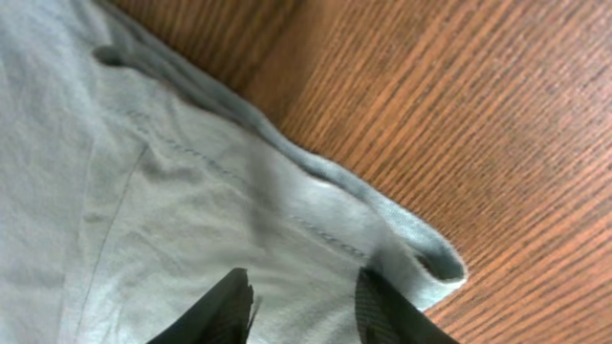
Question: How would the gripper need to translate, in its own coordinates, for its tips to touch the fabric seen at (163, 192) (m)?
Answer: Left by 0.050 m, up by 0.018 m and forward by 0.025 m.

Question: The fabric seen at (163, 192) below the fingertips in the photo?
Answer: No.

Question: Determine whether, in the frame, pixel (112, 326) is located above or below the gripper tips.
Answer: Below.

